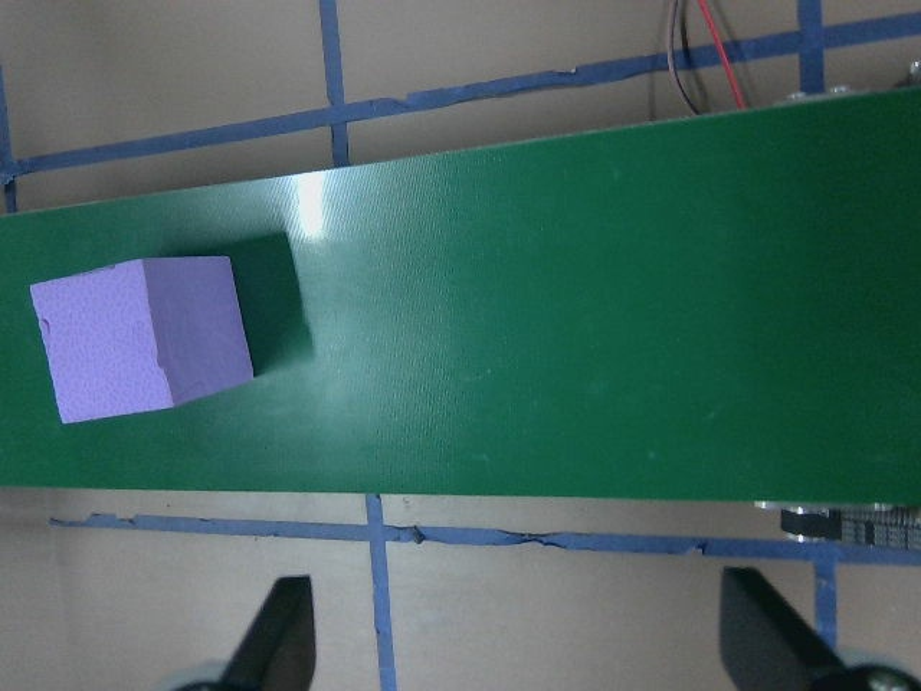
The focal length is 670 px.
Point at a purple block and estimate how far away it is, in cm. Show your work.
Position in the image: (141, 334)
Opposite edges: (126, 262), (161, 407)
Span in pixels = sqrt((161 - 126)**2 + (407 - 262)**2) = 149 px
Actual span ~ 6.0 cm
Distance = focal length * actual span / span in pixels = 670 * 6.0 / 149 = 27.0 cm
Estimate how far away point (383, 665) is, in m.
0.401
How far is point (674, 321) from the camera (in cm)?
26.1
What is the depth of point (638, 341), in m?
0.265
